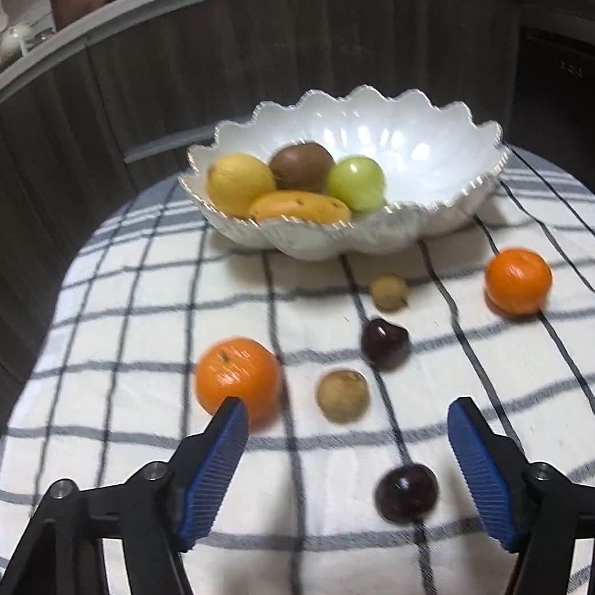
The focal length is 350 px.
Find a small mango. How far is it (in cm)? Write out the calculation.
Location: (301, 206)
Opposite edges: (251, 205), (349, 209)
Apparent size = √((349 - 251)² + (209 - 205)²) = 98 px
True size ≈ 7.3 cm
Distance = focal length × true size / apparent size = 350 × 7.3 / 98 = 26.1 cm
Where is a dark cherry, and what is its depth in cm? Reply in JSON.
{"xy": [385, 343], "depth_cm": 19.1}
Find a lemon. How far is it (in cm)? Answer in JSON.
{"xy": [238, 183], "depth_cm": 24.7}
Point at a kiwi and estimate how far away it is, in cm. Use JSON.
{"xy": [302, 166], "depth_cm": 28.0}
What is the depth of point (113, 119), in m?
0.621
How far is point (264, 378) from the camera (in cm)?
17.0
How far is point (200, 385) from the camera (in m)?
0.165
